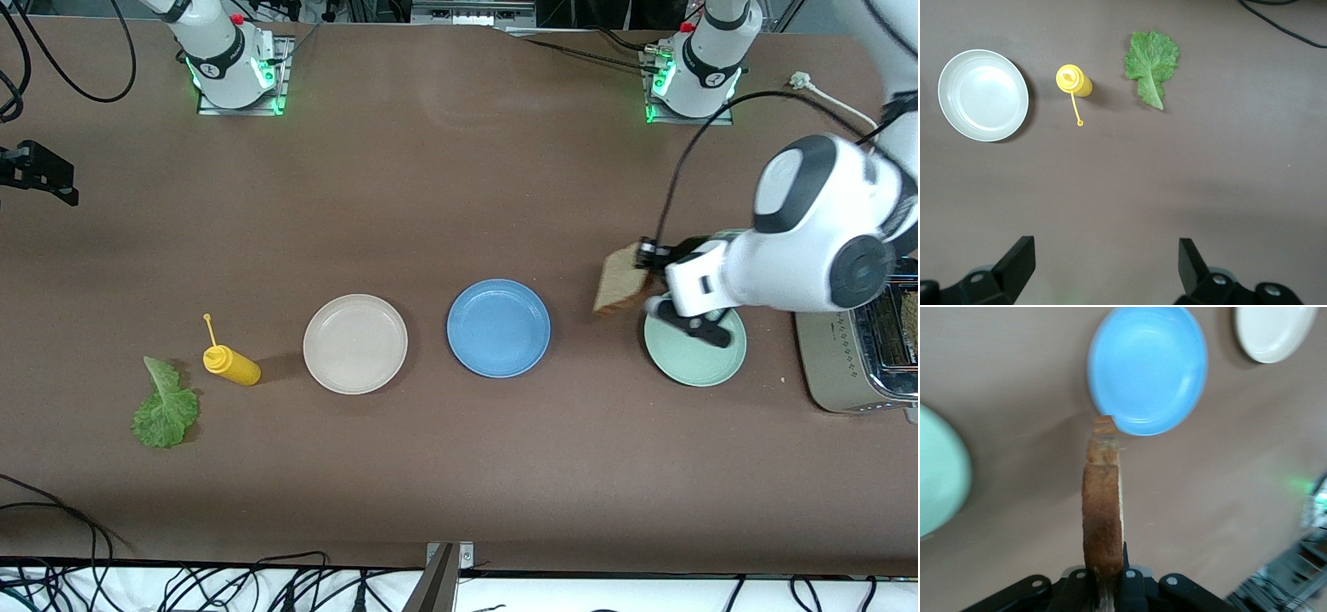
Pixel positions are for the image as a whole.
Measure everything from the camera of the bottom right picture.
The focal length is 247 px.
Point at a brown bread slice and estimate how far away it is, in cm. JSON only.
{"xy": [1102, 510], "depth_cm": 11.8}
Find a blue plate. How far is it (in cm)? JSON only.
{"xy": [1148, 367], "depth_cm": 38.3}
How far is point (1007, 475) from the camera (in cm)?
36.7
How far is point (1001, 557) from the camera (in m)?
0.412
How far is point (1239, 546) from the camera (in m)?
0.695
